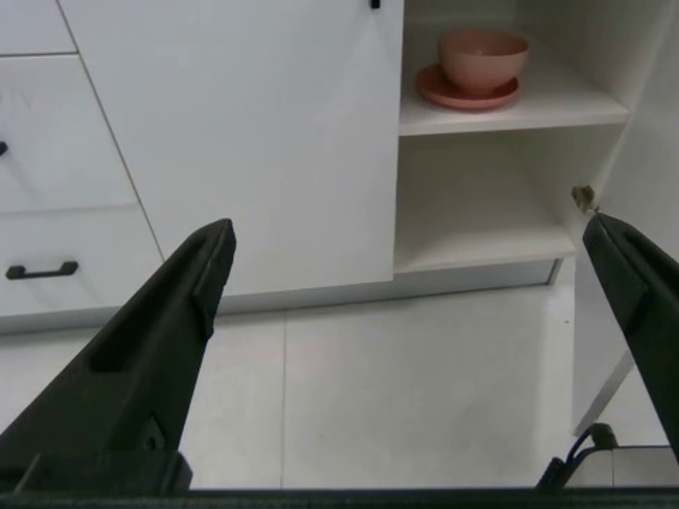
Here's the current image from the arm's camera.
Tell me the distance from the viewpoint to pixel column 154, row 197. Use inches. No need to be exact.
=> 28
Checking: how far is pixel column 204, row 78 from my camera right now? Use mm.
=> 595
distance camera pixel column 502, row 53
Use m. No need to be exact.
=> 0.75
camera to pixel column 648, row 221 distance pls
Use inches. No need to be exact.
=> 26
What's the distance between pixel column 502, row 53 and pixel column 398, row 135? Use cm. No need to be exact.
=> 27
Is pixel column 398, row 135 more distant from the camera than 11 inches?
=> Yep.
